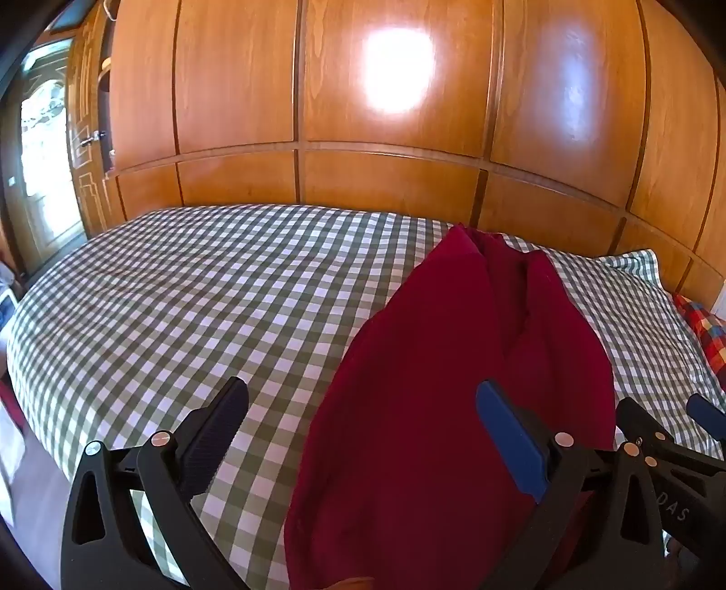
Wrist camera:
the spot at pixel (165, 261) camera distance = 396 millimeters
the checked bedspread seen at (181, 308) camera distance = 312 millimeters
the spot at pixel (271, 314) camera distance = 315 millimeters
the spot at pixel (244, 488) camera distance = 156 millimeters
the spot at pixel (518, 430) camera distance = 72 millimeters
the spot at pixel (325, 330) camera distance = 296 millimeters
